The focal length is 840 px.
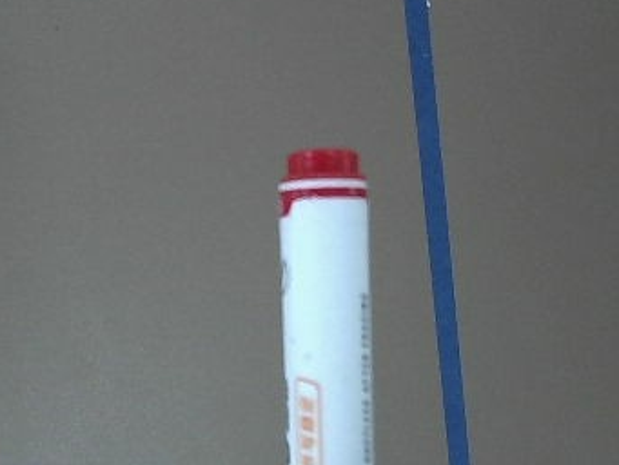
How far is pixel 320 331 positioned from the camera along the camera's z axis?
0.127 meters

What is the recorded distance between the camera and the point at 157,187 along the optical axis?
41.5 centimetres

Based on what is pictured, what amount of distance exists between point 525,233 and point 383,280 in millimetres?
69

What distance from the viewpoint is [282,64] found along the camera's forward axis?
1.295 ft

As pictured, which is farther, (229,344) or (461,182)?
(229,344)

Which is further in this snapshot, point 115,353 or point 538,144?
point 115,353

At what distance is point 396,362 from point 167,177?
14.4 centimetres

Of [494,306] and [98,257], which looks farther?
[98,257]

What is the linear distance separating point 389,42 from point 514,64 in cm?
5.6

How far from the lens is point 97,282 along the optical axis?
429mm

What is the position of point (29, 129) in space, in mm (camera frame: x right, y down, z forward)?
(-140, -51, 419)

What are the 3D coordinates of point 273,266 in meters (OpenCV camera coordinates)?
(-0.018, 0.017, 0.413)

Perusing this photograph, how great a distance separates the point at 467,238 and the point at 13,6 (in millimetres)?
245

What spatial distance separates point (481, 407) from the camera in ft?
1.346

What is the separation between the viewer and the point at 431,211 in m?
0.397

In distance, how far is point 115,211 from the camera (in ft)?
1.379

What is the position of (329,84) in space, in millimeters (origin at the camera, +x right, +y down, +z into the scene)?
(9, -68, 393)

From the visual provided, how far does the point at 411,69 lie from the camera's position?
1.269 ft

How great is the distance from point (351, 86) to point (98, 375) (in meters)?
0.198

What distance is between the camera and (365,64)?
38.9 cm

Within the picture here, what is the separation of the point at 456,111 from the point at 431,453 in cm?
16.8
